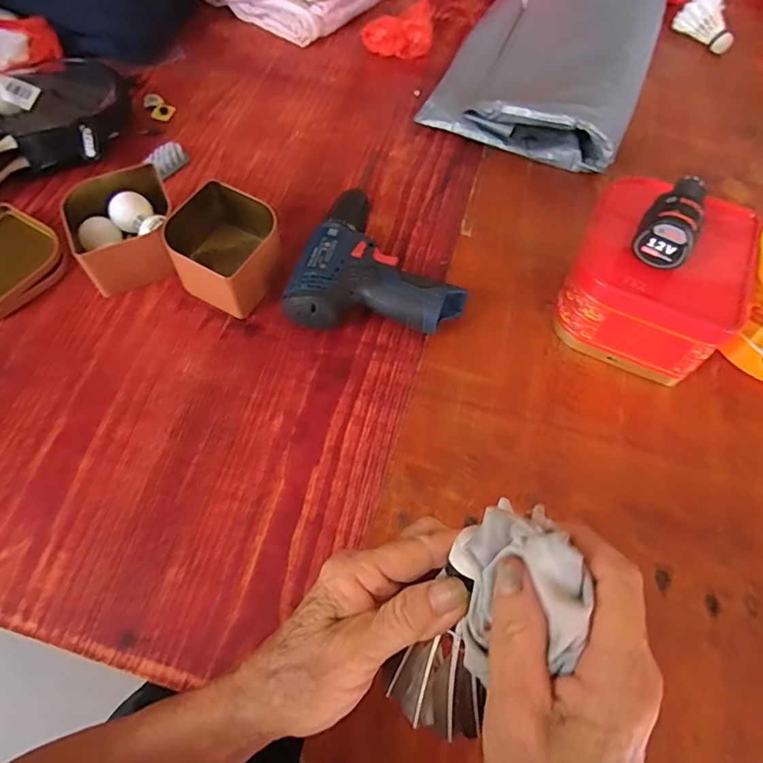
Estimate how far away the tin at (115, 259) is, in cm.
52.8
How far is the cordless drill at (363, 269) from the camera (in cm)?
52.2
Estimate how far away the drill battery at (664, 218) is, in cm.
42.9
